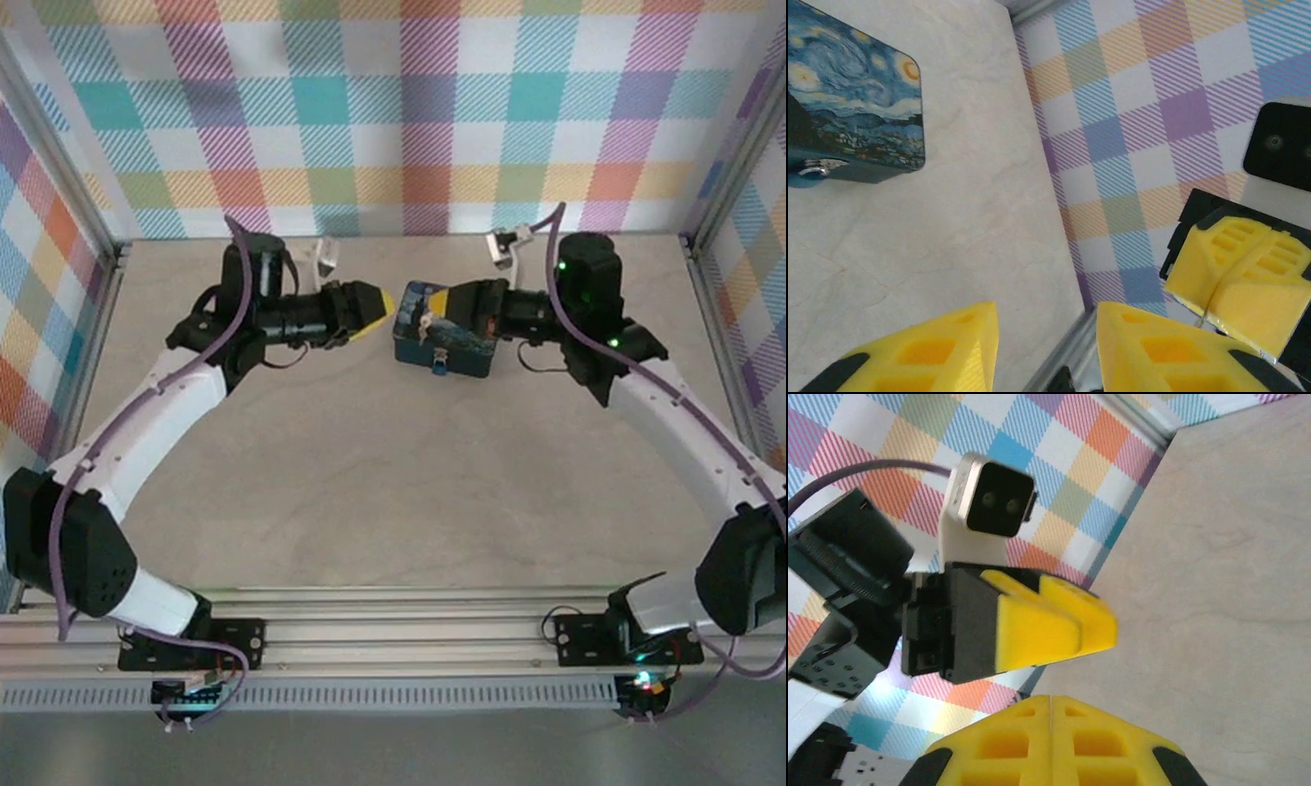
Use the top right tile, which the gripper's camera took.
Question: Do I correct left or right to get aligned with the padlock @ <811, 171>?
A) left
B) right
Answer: A

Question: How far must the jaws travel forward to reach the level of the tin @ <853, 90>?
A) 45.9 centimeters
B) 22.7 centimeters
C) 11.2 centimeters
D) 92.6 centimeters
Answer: B

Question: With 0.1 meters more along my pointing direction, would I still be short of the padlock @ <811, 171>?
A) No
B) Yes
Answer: B

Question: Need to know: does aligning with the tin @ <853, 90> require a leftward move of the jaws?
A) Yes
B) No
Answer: A

